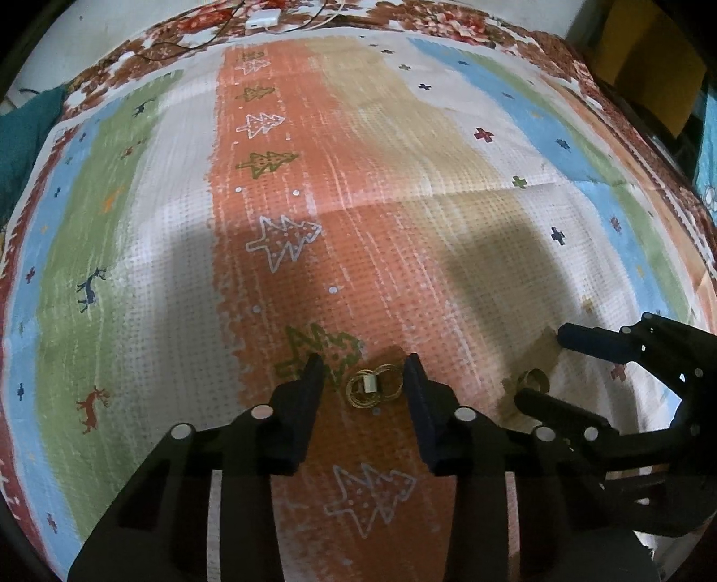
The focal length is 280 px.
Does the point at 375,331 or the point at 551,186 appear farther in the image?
the point at 551,186

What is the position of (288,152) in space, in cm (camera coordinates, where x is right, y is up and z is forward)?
(-5.3, 10.3, 17.3)

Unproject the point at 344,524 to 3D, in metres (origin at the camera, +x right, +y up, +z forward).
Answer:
(-0.008, -0.101, 0.091)

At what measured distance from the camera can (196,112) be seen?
0.191 meters

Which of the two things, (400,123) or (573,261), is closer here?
(573,261)

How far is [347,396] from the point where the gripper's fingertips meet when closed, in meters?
0.018

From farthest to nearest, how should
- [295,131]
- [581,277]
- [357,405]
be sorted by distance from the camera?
[295,131] > [581,277] > [357,405]

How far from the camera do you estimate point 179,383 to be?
107mm

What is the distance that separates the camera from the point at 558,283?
15.5cm

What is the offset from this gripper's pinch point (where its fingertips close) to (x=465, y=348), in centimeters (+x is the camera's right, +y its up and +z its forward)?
(5.2, 0.8, 0.1)

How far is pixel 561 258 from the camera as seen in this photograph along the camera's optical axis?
164 mm

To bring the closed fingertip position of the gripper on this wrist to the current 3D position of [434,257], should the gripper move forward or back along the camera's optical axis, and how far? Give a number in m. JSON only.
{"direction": "forward", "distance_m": 0.020}

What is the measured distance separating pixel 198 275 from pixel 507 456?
0.520 ft

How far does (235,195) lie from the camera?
5.99 inches

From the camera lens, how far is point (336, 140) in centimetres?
18.4

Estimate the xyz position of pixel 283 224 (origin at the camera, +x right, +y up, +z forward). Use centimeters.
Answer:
(-4.5, 4.1, 14.8)

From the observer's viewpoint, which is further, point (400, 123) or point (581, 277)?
point (400, 123)

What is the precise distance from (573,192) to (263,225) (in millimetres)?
275

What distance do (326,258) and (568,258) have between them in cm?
17.6

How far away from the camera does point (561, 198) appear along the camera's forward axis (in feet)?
0.622

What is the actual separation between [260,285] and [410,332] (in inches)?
3.08

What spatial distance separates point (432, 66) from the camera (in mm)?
281

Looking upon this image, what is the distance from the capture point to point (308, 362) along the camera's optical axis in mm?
111

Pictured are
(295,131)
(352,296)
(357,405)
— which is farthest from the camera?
(295,131)

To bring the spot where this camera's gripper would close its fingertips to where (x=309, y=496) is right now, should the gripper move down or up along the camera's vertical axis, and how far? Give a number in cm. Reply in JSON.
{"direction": "down", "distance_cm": 5.3}

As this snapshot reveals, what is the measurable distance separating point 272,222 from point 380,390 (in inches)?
4.21

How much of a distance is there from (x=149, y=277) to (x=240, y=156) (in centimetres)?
10.7
